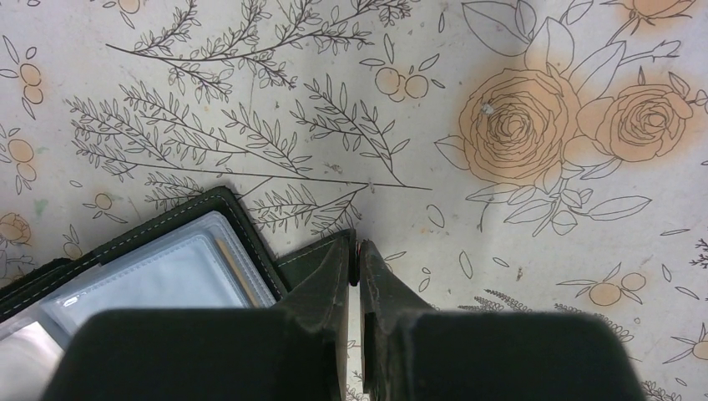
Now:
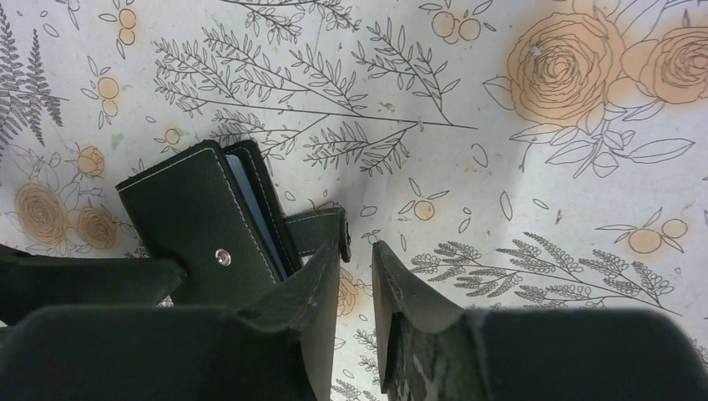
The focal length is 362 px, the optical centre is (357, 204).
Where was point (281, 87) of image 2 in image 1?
[217, 149]
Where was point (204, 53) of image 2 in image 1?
[127, 113]
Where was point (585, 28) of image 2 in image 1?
[539, 85]
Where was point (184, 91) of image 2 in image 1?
[109, 154]
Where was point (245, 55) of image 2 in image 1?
[173, 115]
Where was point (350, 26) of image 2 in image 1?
[285, 83]
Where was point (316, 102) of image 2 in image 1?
[256, 164]
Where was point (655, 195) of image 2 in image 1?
[614, 251]
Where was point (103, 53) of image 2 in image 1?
[9, 112]
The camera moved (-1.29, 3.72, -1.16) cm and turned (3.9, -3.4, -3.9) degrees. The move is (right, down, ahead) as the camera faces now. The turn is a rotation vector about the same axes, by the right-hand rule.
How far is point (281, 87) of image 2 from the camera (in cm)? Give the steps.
Same point in image 1: (217, 149)
Lens distortion: small
With the camera's turn undone = (217, 149) rotated by (-3.9, 3.4, 3.9) degrees = (245, 166)
Parallax in y = 166 - 87 = 79 px
Pixels from centre = 166 - 204 = -38 px
Depth = (focal length × move down - pixels from centre × move ahead) / parallax = (362 × 3.72 - (-38) × (-1.16)) / 79 = (1346.64 - 44.08) / 79 = 1302.56 / 79 = 16.5 cm
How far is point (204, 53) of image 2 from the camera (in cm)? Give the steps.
Same point in image 1: (127, 113)
Lens distortion: small
With the camera's turn undone = (127, 113) rotated by (-3.9, 3.4, 3.9) degrees = (165, 128)
Parallax in y = 128 - 53 = 75 px
Pixels from centre = 128 - 204 = -76 px
Depth = (focal length × move down - pixels from centre × move ahead) / parallax = (362 × 3.72 - (-76) × (-1.16)) / 75 = (1346.64 - 88.16) / 75 = 1258.48 / 75 = 16.8 cm
